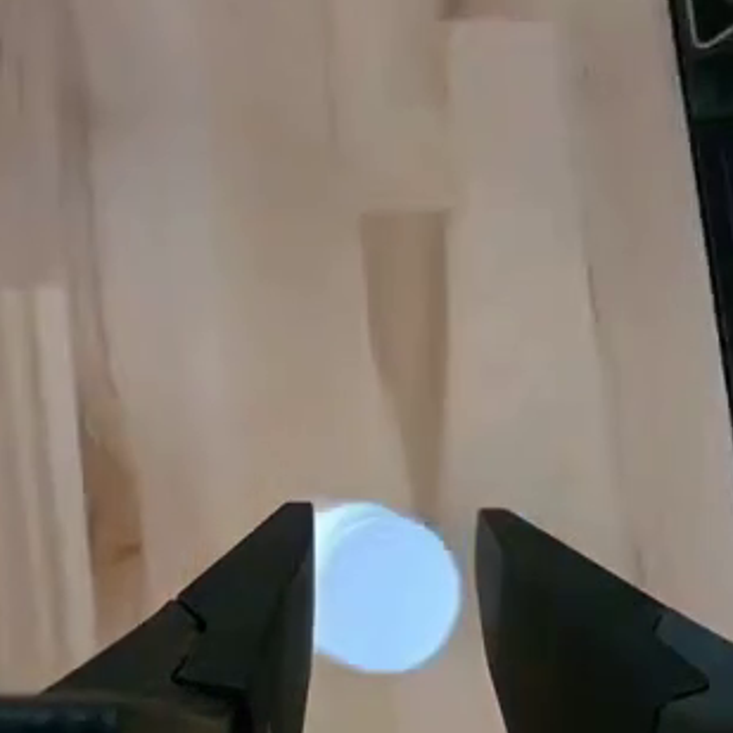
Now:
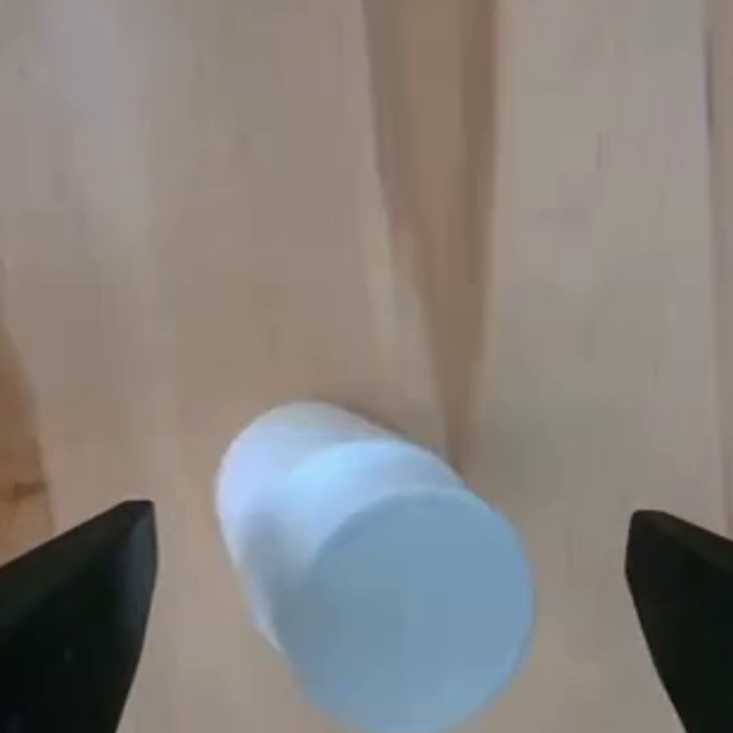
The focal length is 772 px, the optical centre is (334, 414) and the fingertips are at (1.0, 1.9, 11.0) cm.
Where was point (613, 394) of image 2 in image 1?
[539, 494]
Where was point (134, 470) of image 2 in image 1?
[202, 532]
